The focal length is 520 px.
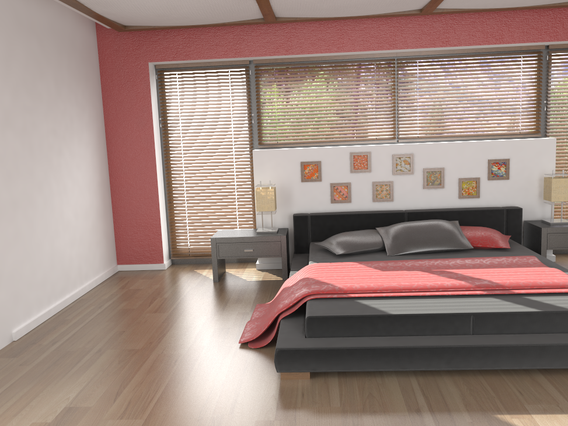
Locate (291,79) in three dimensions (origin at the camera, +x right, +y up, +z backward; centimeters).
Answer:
(7, 135, -523)

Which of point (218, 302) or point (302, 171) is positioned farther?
point (302, 171)

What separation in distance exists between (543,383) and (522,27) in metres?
3.54

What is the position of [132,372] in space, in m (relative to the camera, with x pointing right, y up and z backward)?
(-0.88, -0.92, -3.00)

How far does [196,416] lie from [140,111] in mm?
3506

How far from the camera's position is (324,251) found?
14.8 feet

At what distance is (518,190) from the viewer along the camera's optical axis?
196 inches

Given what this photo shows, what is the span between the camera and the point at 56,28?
14.2ft

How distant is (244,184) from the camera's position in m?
5.42

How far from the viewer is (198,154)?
5462 mm

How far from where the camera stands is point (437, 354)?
8.95 feet

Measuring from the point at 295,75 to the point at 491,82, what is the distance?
1.96 metres

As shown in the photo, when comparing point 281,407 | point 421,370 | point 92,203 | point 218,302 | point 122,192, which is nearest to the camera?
point 281,407

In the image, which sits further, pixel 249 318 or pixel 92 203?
pixel 92 203

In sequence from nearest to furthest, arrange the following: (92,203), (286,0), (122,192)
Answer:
(286,0)
(92,203)
(122,192)

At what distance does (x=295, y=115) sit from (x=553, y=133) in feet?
8.51

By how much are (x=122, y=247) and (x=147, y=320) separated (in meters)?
1.73

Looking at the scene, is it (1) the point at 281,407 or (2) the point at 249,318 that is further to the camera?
(2) the point at 249,318

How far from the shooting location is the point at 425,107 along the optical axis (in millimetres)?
5251

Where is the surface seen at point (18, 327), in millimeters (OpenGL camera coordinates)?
(-1862, -802, -3651)

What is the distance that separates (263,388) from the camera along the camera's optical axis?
8.98 feet

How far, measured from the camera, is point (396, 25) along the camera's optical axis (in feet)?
16.2

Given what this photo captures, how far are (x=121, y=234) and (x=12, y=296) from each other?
72.8 inches
